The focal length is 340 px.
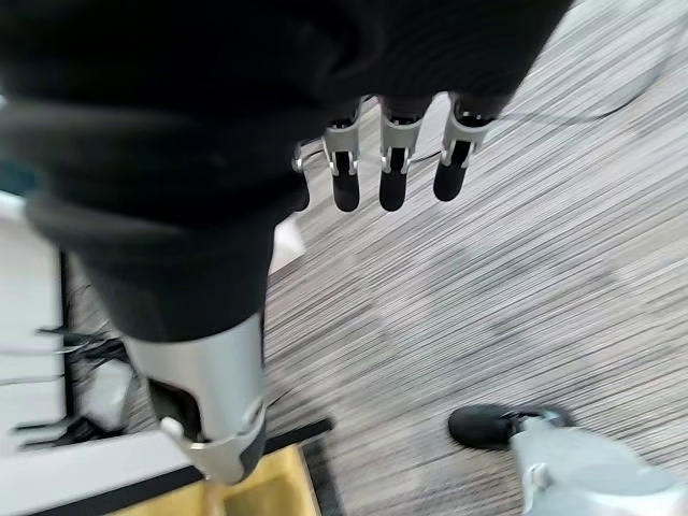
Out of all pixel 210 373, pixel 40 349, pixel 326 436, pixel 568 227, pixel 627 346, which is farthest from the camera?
pixel 40 349

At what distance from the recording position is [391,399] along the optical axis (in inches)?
24.73

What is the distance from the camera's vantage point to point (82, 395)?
109.2 cm

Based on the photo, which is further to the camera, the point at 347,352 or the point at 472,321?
the point at 347,352

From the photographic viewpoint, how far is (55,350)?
3.687 feet

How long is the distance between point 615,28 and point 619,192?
0.978 feet

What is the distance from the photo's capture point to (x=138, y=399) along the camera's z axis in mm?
956

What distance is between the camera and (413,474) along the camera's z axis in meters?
0.587

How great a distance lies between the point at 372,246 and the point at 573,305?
1.156 ft

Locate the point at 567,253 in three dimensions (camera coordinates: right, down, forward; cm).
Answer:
(37.8, -3.5, 53.7)

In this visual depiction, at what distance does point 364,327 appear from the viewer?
0.678m

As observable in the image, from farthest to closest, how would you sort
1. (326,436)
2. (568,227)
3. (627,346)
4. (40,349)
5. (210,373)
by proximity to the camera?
(40,349), (326,436), (568,227), (627,346), (210,373)

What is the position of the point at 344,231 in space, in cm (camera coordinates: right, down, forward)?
(3.9, -9.6, 74.4)

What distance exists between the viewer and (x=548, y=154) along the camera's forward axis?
575 millimetres

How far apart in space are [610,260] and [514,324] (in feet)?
0.533

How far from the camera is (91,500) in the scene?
31.7 cm

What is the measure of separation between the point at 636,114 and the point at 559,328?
357mm

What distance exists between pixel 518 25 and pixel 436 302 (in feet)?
1.981

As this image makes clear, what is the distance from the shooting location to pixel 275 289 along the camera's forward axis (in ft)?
2.652

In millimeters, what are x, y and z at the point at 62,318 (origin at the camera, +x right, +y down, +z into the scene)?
(-924, 151, 1197)

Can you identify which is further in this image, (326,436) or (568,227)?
(326,436)

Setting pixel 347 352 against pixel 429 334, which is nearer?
pixel 429 334

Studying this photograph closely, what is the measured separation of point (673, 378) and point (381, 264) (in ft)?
1.495
